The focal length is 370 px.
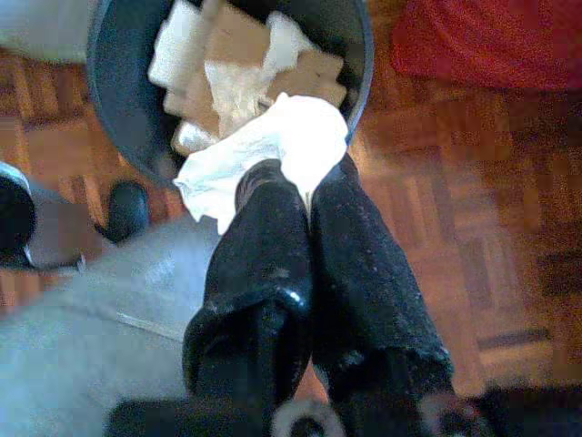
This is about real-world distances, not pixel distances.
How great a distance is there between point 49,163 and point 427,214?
0.670 m

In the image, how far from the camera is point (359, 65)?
362 mm

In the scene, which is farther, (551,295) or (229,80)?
(551,295)

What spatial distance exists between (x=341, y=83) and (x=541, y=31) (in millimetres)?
259

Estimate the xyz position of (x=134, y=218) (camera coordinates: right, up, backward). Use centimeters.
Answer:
(-26.5, -0.5, -62.5)

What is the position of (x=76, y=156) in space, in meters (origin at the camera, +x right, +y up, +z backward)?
(-0.376, 0.105, -0.644)

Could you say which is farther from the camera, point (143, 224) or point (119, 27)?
point (143, 224)

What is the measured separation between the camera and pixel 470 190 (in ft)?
2.019

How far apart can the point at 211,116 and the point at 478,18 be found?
363 mm

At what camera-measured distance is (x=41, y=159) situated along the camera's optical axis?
0.646 m

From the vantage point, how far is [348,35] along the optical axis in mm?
390

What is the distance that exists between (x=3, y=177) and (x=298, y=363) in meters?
0.365

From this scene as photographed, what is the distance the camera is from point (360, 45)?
358mm

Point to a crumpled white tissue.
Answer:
(272, 146)

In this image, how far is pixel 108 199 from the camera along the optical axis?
0.643 meters

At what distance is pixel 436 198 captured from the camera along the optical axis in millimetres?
617

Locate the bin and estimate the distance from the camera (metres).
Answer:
[117, 82], 0.403 metres

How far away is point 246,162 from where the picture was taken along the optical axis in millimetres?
98

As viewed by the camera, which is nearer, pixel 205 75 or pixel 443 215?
pixel 205 75
